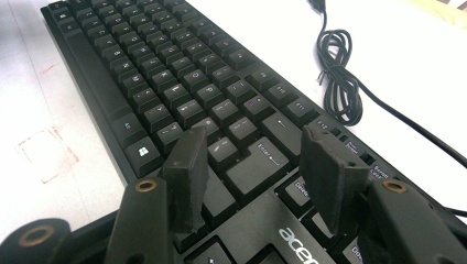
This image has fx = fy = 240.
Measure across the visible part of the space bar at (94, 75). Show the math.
Actual span ≈ 1.6 cm
Edge pixels: (87, 80), (106, 70)
Span in the image = sqrt((106 - 87)^2 + (80 - 70)^2) = 21 px
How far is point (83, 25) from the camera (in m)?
0.221
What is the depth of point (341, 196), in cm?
7.1
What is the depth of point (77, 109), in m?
0.185
